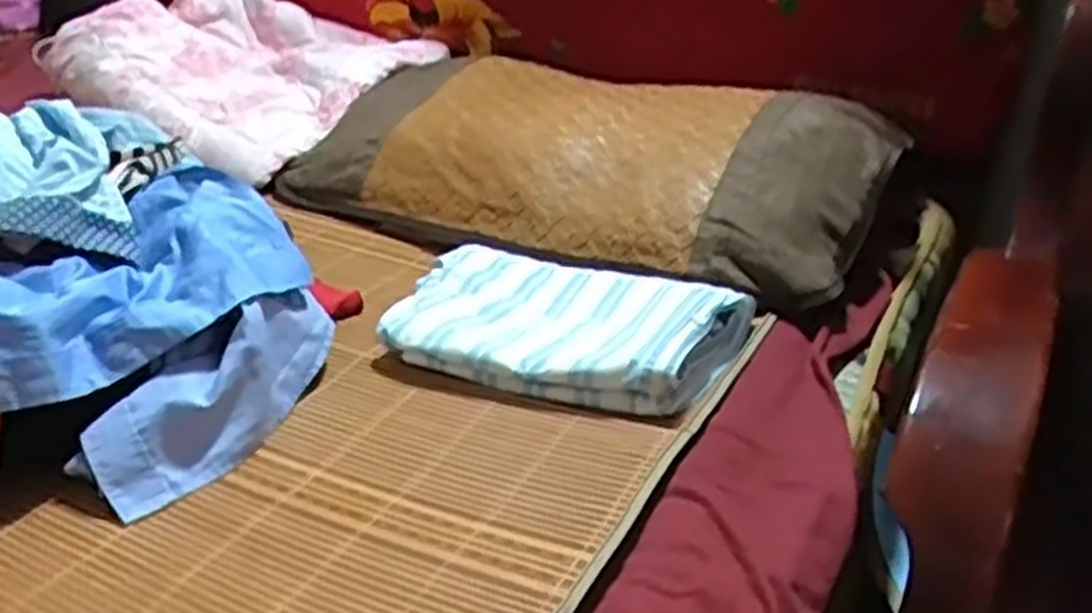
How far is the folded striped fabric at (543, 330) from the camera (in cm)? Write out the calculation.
Opposite edges: (393, 304), (729, 361)
Real span ≈ 29.4 cm
Span in the image = √((729 − 393)² + (361 − 304)²) = 341 px
Focal length ≈ 960 px
Distance from the camera = focal length × real span ÷ span in the image = 960 × 29.4 ÷ 341 = 82.8 cm
